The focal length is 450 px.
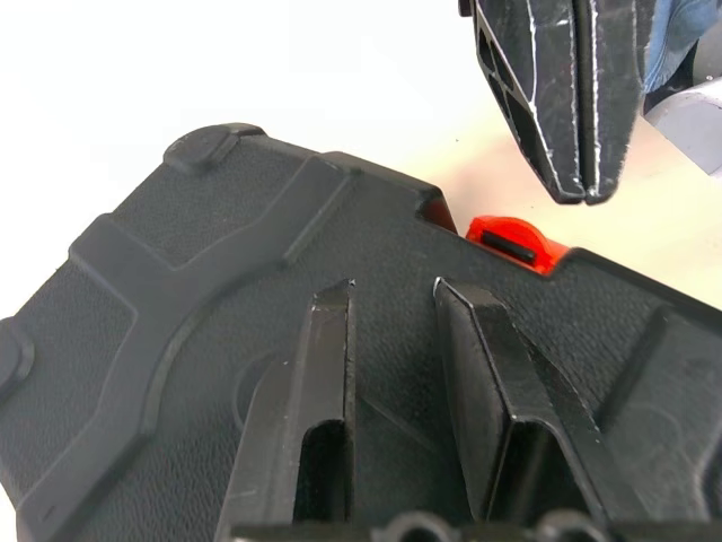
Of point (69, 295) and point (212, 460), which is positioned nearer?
point (212, 460)

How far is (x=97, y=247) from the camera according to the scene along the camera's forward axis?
14.6 cm

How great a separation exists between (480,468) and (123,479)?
8.5cm

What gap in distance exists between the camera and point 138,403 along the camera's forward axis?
0.370ft

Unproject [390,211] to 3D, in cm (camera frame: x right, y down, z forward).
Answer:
(0.9, -1.6, 12.0)

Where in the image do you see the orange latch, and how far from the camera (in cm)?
(510,238), 12.6 cm

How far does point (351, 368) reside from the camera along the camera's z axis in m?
0.07

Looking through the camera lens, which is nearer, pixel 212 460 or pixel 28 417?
pixel 212 460

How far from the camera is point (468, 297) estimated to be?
0.280ft

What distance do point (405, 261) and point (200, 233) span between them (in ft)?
0.22

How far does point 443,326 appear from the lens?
94 millimetres

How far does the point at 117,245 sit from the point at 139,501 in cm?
7.9

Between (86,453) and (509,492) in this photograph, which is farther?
(86,453)

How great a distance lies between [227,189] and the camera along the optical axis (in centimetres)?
14.3

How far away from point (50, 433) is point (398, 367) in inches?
3.79

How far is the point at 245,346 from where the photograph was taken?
11.3cm

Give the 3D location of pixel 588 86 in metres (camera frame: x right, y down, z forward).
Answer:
(0.037, -0.030, 0.072)

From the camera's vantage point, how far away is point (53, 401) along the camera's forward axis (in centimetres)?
12.3
